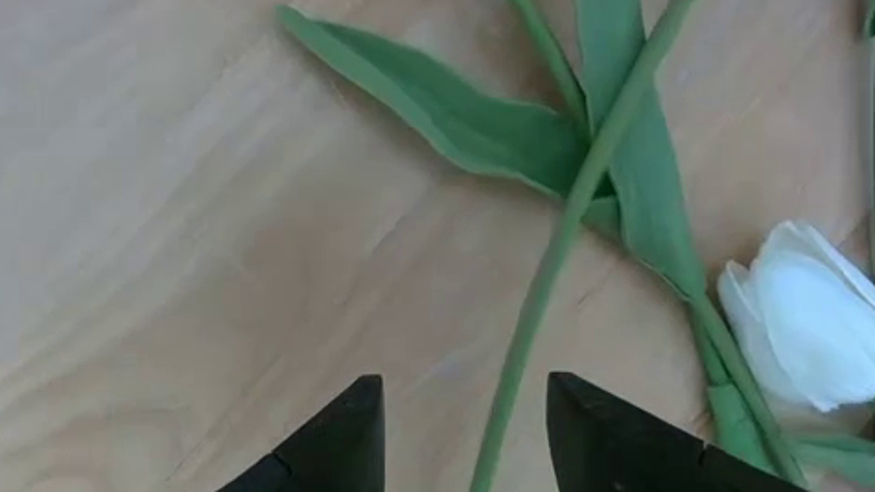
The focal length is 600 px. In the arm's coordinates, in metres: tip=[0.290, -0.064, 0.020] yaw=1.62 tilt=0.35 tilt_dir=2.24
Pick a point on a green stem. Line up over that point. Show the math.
Green stem: at (522, 345)
Where the gripper would land: (421, 358)
Gap right in the image: about 0.022 m
Gap up in the image: about 0.003 m
Image right, in the arm's axes = (cos(yaw), sin(yaw)) = (cos(1.62), sin(1.62)) = (-0.049, 0.999)
Image up, in the arm's axes = (-sin(yaw), cos(yaw)) = (-0.999, -0.049)
Move = gap right * image right + gap up * image up = 0.022 * (-0.049, 0.999) + 0.003 * (-0.999, -0.049) = (-0.004, 0.022) m
Target = tip + move = (0.290, -0.064) + (-0.004, 0.022) = (0.286, -0.042) m
Distance to move = sqrt((-0.004)^2 + 0.022^2) = 0.022 m
Lined up to begin with (within 0.02 m)? 0.022 >= 0.02, so no
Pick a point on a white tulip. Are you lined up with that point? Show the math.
White tulip: at (816, 321)
Where the gripper would land: (421, 358)
Gap right in the image: about 0.083 m
Gap up in the image: about 0.009 m
Image right, in the arm's axes = (cos(yaw), sin(yaw)) = (cos(1.62), sin(1.62)) = (-0.049, 0.999)
Image up, in the arm's axes = (-sin(yaw), cos(yaw)) = (-0.999, -0.049)
Move = gap right * image right + gap up * image up = 0.083 * (-0.049, 0.999) + 0.009 * (-0.999, -0.049) = (-0.013, 0.082) m
Target = tip + move = (0.290, -0.064) + (-0.013, 0.082) = (0.277, 0.018) m
Distance to move = sqrt((-0.013)^2 + 0.082^2) = 0.083 m
Lined up (within 0.02 m)? 0.083 >= 0.02, so no
